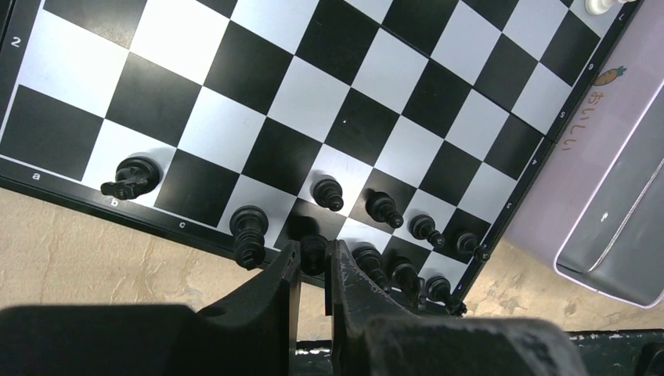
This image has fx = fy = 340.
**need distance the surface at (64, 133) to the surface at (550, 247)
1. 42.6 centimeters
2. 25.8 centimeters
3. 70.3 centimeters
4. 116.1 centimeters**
2

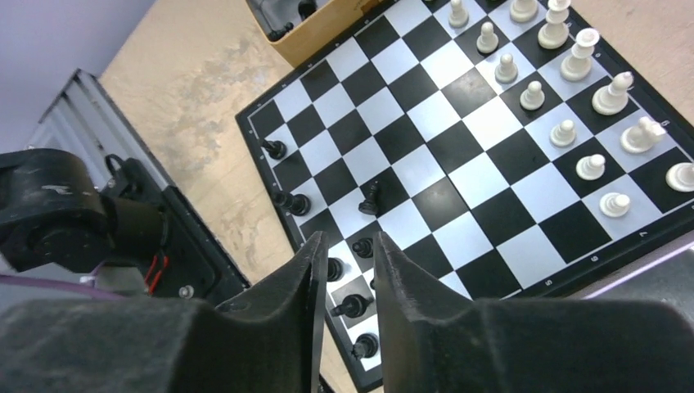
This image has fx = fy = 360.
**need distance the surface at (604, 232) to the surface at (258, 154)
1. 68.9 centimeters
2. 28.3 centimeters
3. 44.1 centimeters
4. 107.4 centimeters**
2

